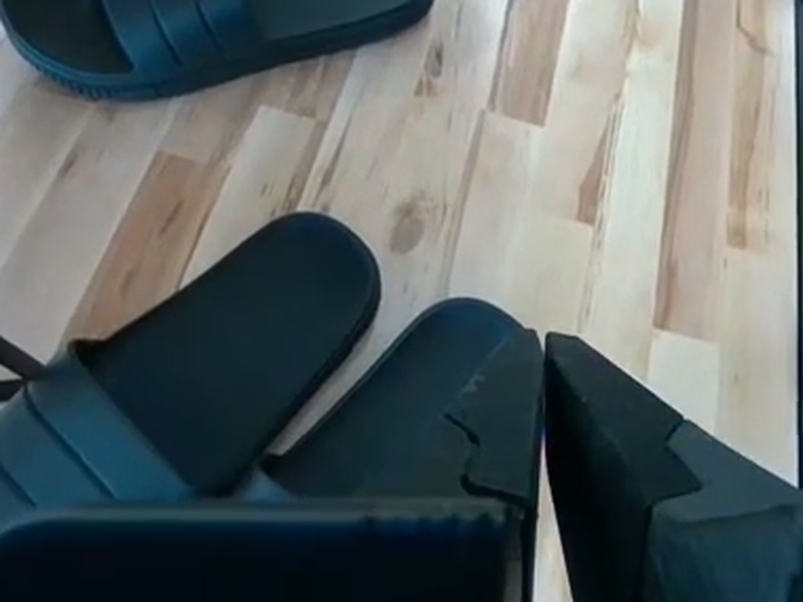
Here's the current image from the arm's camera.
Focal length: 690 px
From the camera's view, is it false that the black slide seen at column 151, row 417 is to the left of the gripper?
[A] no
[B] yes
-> A
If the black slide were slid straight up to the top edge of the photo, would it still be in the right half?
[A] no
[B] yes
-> A
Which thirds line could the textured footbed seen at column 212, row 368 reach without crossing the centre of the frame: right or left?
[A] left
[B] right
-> A
